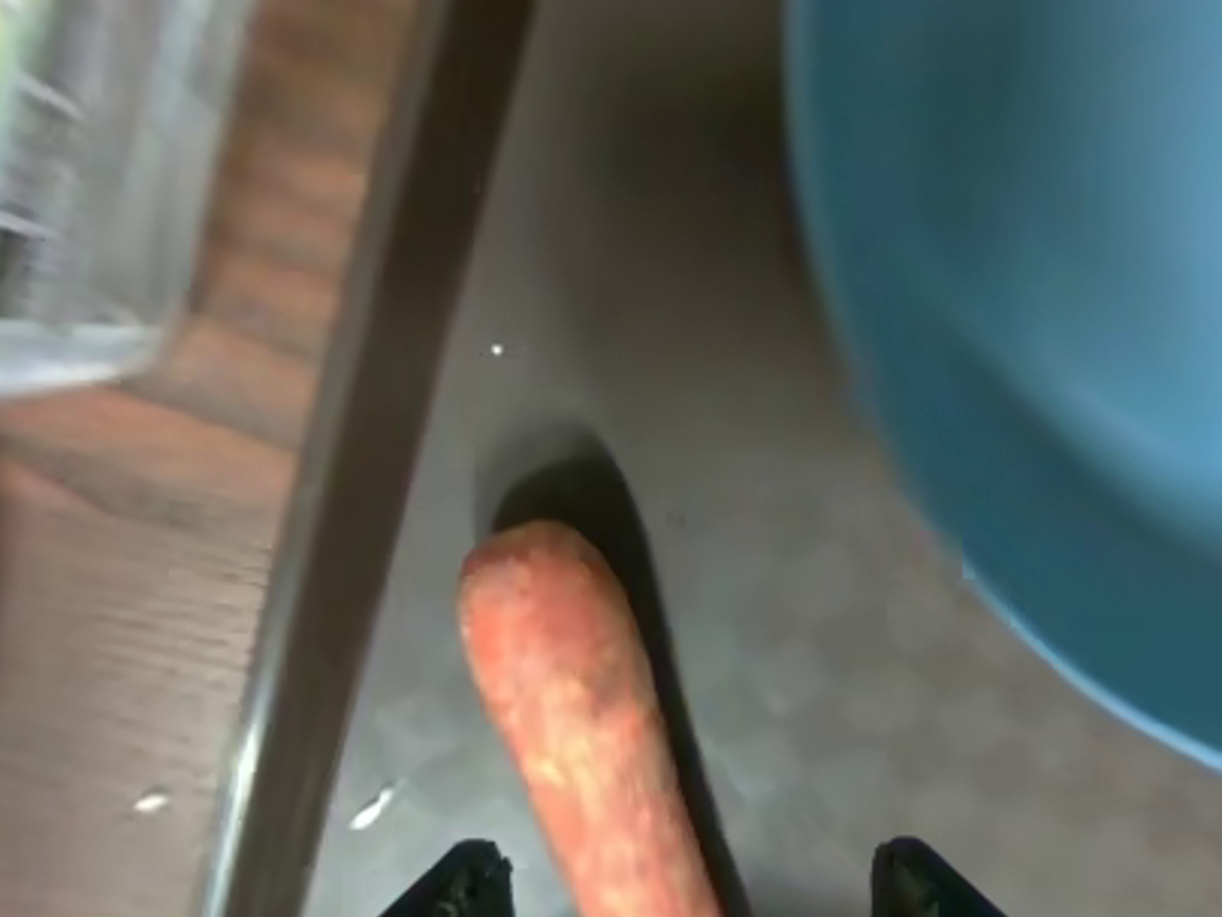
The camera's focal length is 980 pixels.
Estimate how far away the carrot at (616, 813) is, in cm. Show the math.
Actual size ≈ 2.2 cm
Edge pixels: (548, 835), (681, 793)
Size in the image = √((681 - 548)² + (835 - 793)²) = 139 px
Depth = focal length · actual size / size in the image = 980 · 2.2 / 139 = 15.5 cm
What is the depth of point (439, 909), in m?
0.076
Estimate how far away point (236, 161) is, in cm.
15.3
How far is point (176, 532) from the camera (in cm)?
16.4
